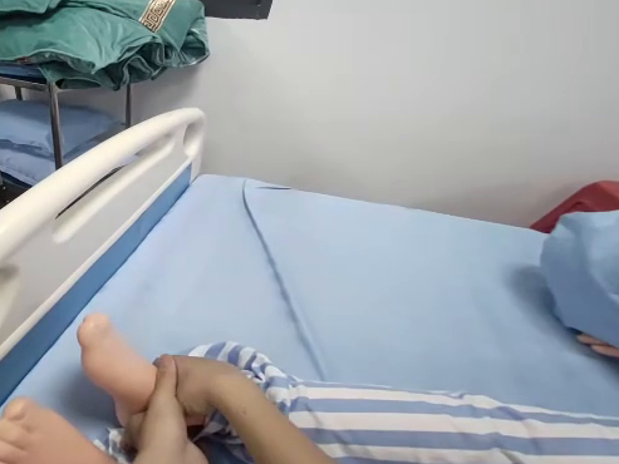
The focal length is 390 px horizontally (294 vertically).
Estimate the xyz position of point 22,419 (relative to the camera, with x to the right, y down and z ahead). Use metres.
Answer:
(-0.193, 0.179, 0.250)

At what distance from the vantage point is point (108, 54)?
0.727 m

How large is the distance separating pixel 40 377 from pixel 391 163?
148.3 cm

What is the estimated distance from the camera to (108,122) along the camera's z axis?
1209 mm

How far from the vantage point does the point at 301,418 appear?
433 millimetres

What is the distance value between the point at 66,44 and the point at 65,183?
56.6cm

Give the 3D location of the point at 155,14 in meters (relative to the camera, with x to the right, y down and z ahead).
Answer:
(-0.339, -0.703, 0.813)

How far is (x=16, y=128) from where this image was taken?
99.9cm

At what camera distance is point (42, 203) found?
31.1 cm

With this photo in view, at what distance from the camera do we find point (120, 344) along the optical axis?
1.228 ft

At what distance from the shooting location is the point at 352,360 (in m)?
0.600

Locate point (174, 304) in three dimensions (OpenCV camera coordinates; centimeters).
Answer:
(-18.5, 14.1, 56.0)

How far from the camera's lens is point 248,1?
1040 mm

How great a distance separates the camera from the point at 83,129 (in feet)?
3.563
